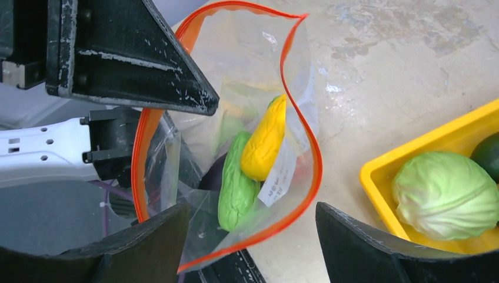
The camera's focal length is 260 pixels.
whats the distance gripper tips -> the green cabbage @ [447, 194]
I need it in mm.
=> Around 225 millimetres
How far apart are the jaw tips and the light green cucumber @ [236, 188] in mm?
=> Around 123 millimetres
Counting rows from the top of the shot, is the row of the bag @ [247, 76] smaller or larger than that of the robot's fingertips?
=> Smaller
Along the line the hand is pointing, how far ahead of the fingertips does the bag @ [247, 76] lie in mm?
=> Around 329 millimetres
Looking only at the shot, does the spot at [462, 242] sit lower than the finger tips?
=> Yes
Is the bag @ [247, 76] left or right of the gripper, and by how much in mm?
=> Left: 5 millimetres
